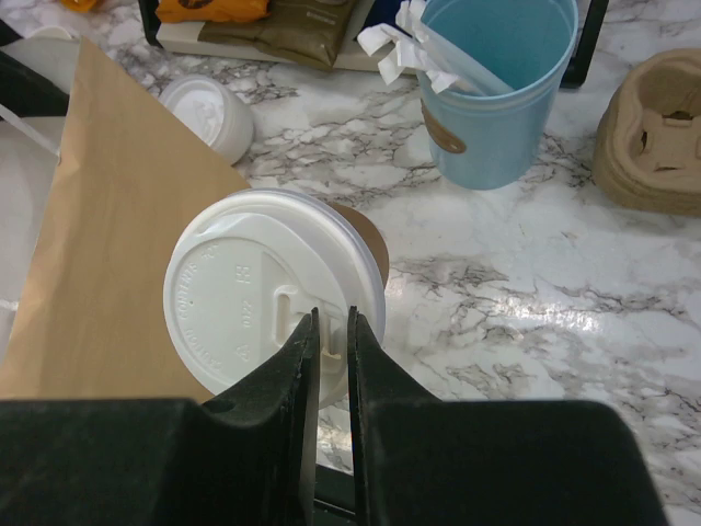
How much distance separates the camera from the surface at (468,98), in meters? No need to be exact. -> 0.28 m
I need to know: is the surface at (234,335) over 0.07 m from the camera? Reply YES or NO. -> YES
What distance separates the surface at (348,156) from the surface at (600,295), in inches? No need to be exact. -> 11 in
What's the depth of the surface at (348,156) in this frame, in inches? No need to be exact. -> 18 in
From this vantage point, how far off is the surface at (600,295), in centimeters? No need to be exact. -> 37 cm
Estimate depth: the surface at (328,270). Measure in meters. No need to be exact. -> 0.14 m
